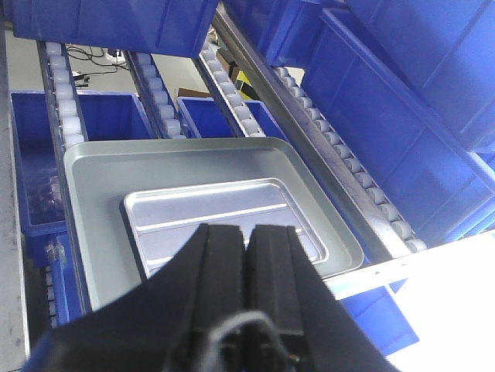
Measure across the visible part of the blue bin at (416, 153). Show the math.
Real span ≈ 41.5 cm
Edge pixels: (323, 33), (473, 226)
Apparent span = sqrt((473 - 323)^2 + (226 - 33)^2) = 244 px
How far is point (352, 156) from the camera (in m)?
0.656
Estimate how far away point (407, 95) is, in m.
0.582
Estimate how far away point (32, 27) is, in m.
0.567
